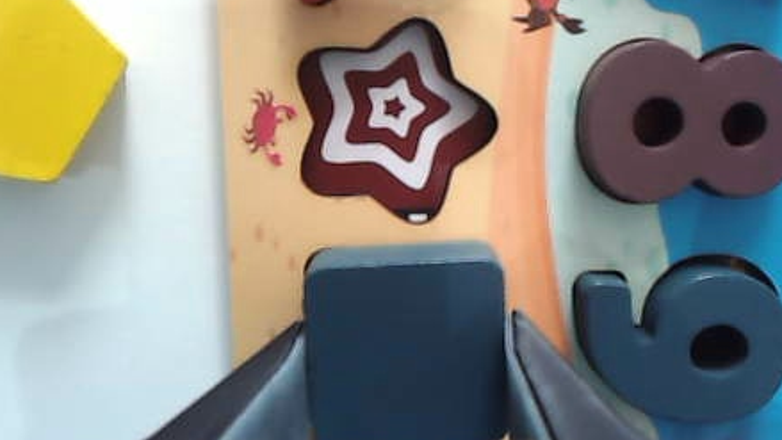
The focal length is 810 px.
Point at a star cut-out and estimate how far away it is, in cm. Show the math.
Pixel: (399, 159)
Opposite edges: (396, 27), (400, 216)
Span in the image = √((400 − 396)² + (216 − 27)²) = 189 px
Physical span ≈ 3.4 cm
Distance = focal length × physical span / span in the image = 810 × 3.4 / 189 = 14.6 cm
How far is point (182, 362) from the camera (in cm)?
15.2
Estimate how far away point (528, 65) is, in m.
0.14
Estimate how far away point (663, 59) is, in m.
0.14
